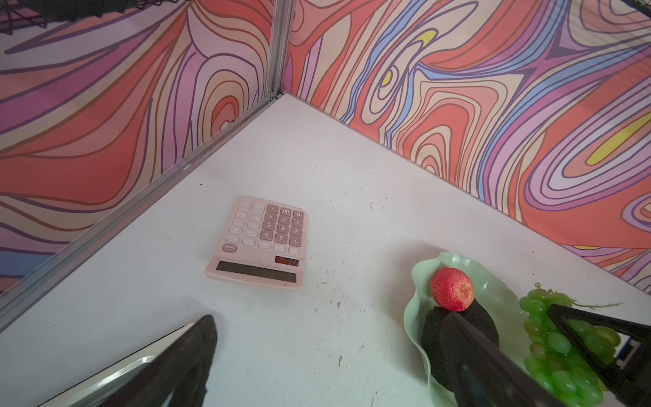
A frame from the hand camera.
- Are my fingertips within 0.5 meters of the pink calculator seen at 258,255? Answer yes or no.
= yes
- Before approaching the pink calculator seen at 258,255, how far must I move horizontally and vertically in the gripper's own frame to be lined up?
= left: 0.090 meters, then down: 0.114 meters
